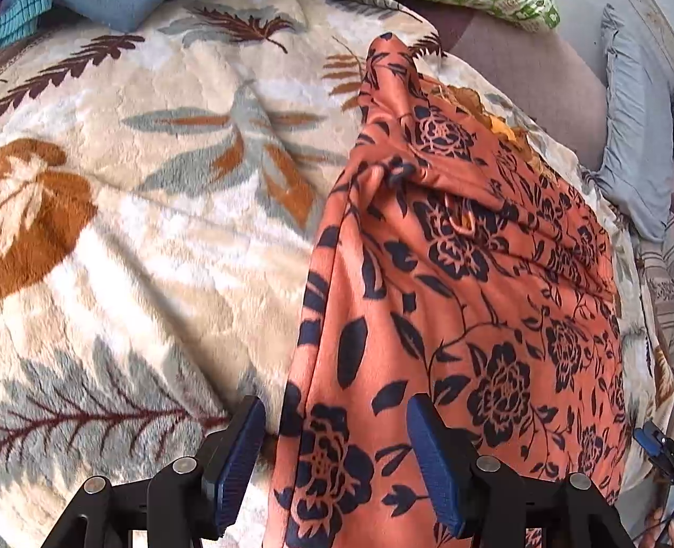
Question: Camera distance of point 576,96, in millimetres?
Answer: About 503mm.

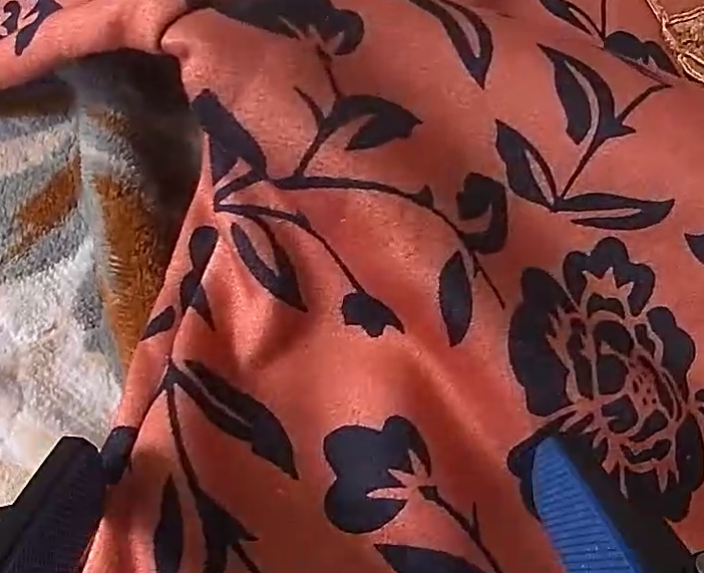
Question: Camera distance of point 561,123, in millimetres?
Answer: About 142mm.

